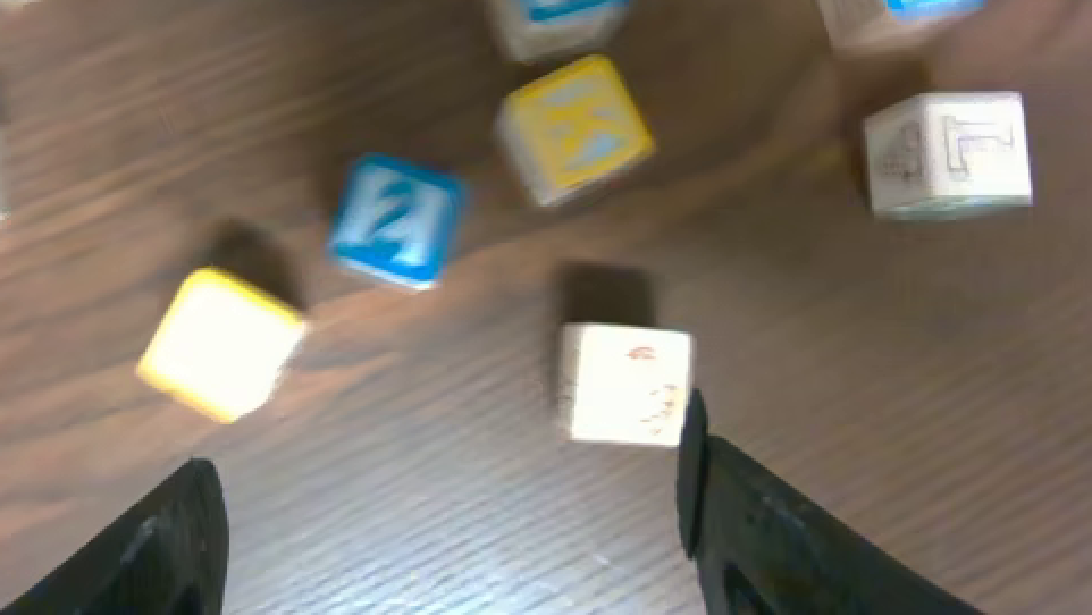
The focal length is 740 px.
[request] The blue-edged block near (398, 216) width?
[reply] approx. 1.2 inches
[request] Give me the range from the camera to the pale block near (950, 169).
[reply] approx. 8.2 inches
